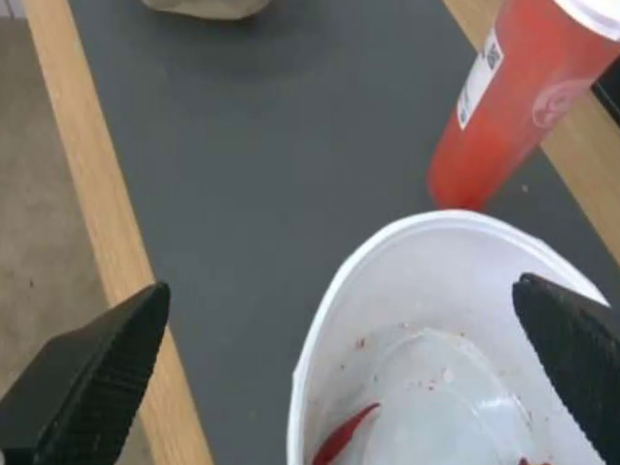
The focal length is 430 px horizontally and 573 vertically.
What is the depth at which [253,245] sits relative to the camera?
1.099 ft

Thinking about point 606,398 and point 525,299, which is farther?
point 525,299

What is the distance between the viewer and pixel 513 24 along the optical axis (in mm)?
274

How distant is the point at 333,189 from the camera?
373mm

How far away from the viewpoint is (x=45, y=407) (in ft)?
0.243

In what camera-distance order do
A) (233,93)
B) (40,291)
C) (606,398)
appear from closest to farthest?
(606,398) → (233,93) → (40,291)

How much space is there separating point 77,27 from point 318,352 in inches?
12.52

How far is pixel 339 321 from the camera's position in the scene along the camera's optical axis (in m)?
0.268

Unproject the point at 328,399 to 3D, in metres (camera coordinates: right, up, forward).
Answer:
(0.013, -0.088, 0.298)

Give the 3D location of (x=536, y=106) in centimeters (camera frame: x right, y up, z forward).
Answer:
(15.1, 6.3, 28.8)

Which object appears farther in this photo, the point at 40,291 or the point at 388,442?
the point at 40,291

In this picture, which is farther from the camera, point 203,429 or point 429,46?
point 429,46

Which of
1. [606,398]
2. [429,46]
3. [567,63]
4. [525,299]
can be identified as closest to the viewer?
[606,398]

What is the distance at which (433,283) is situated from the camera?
12.03 inches

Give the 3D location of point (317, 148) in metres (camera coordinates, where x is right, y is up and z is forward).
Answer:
(0.006, 0.056, 0.387)

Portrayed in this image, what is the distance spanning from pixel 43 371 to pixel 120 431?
0.019 m

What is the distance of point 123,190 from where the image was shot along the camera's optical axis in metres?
0.328

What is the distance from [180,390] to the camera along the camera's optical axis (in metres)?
0.282

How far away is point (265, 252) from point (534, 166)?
29.7 centimetres

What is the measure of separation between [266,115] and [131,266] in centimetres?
15.6

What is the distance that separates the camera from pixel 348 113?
413 mm

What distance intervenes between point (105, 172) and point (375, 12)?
31.7 cm

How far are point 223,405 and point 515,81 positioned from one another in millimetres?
254
